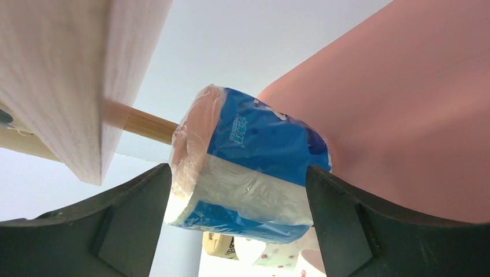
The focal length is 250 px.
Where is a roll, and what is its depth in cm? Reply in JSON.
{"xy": [245, 149], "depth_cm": 14.3}
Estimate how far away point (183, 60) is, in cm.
51.7
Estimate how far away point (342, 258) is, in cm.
9.6
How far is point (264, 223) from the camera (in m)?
0.150
